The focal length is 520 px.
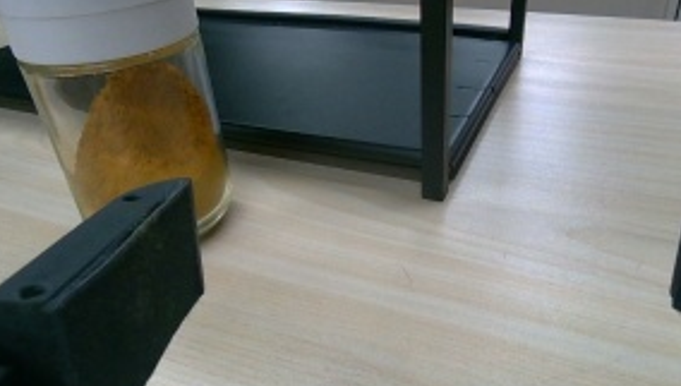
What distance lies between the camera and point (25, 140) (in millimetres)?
371

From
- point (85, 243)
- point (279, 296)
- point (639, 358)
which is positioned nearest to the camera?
point (85, 243)

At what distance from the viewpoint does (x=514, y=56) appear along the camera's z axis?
0.414 meters

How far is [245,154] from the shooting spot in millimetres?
330

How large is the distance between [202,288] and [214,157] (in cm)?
16.3

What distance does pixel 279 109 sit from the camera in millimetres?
355

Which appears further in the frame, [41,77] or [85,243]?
[41,77]

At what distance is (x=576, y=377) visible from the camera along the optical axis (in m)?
0.173

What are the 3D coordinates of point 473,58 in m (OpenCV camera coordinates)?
(0.107, -0.107, 0.405)

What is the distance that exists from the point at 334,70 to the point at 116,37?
221mm

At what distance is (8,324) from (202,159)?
190mm

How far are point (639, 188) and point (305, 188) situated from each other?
0.595 feet

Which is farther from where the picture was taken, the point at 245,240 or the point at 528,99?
the point at 528,99

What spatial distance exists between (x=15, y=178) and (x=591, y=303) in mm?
323

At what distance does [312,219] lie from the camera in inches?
10.47

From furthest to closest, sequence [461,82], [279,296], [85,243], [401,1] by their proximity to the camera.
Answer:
1. [401,1]
2. [461,82]
3. [279,296]
4. [85,243]

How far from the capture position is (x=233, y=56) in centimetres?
45.0

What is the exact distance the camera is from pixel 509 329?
0.193 m

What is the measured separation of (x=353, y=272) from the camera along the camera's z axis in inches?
9.02

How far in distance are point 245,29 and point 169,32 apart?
1.029 feet

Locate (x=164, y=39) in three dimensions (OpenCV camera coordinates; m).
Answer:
(-0.072, -0.063, 0.217)

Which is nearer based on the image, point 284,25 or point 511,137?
point 511,137

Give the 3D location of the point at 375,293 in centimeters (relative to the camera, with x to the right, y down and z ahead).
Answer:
(1.5, 4.1, 21.6)
